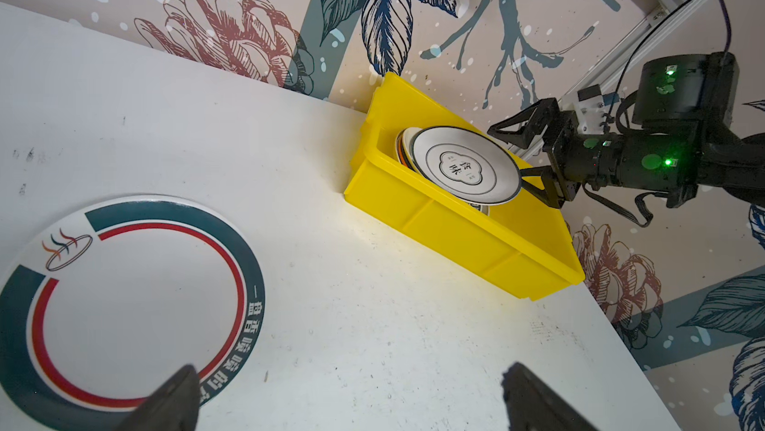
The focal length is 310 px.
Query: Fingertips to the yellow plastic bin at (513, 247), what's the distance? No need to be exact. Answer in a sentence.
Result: Measured at the fingertips, my distance to the yellow plastic bin at (513, 247) is 392 millimeters.
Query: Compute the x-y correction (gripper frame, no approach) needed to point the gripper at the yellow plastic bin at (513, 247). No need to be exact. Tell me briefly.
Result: It's 224 millimeters right and 151 millimeters down.
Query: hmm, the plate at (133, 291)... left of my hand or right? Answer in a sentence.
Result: Relative to my fingers, the plate at (133, 291) is on my left.
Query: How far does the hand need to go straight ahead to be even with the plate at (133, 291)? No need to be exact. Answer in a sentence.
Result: Only counting the approach direction, the plate at (133, 291) is forward of the fingertip plane by 138 millimeters.
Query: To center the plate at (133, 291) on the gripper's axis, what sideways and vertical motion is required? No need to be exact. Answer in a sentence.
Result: It's 176 millimeters left and 89 millimeters down in the gripper's frame.
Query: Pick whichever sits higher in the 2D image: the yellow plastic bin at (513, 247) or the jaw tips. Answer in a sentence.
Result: The yellow plastic bin at (513, 247) is higher in the 2D image.
